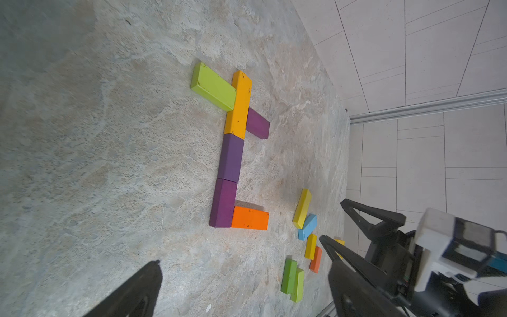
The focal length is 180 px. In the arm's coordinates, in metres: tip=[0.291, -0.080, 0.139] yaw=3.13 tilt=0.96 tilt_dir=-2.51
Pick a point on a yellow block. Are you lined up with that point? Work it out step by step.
Yellow block: at (242, 83)
Spot straight below the gripper: (151, 225)
Offset right in the image ≈ 0.111 m
Offset up in the image ≈ 0.172 m
Image right, in the arm's axes = (cos(yaw), sin(yaw)) = (cos(3.13), sin(3.13)) = (-1.000, 0.012)
Image up, in the arm's axes = (-sin(yaw), cos(yaw)) = (-0.012, -1.000)
Move = offset right × image right + offset up × image up = 0.111 × (-1.000, 0.012) + 0.172 × (-0.012, -1.000) = (-0.113, -0.171) m
Goal = tip + move = (0.291, -0.080) + (-0.113, -0.171) = (0.178, -0.251) m
Distance to move = √((-0.113)² + (-0.171)²) = 0.205 m
Lined up (within 0.02 m)? 0.205 ≥ 0.02, so no
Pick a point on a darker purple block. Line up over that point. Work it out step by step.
Darker purple block: at (229, 166)
Spot straight below the gripper: (151, 225)
Offset right in the image ≈ 0.092 m
Offset up in the image ≈ 0.057 m
Image right, in the arm's axes = (cos(yaw), sin(yaw)) = (cos(3.13), sin(3.13)) = (-1.000, 0.012)
Image up, in the arm's axes = (-sin(yaw), cos(yaw)) = (-0.012, -1.000)
Move = offset right × image right + offset up × image up = 0.092 × (-1.000, 0.012) + 0.057 × (-0.012, -1.000) = (-0.093, -0.056) m
Goal = tip + move = (0.291, -0.080) + (-0.093, -0.056) = (0.198, -0.136) m
Distance to move = √((-0.093)² + (-0.056)²) = 0.109 m
Lined up to begin with (within 0.02 m)? 0.109 ≥ 0.02, so no
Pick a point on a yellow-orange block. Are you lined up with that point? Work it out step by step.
Yellow-orange block: at (312, 238)
Spot straight below the gripper: (151, 225)
Offset right in the image ≈ 0.381 m
Offset up in the image ≈ -0.104 m
Image right, in the arm's axes = (cos(yaw), sin(yaw)) = (cos(3.13), sin(3.13)) = (-1.000, 0.012)
Image up, in the arm's axes = (-sin(yaw), cos(yaw)) = (-0.012, -1.000)
Move = offset right × image right + offset up × image up = 0.381 × (-1.000, 0.012) + (-0.104) × (-0.012, -1.000) = (-0.380, 0.109) m
Goal = tip + move = (0.291, -0.080) + (-0.380, 0.109) = (-0.089, 0.029) m
Distance to move = √((-0.380)² + 0.109²) = 0.395 m
Lined up (within 0.02 m)? 0.395 ≥ 0.02, so no
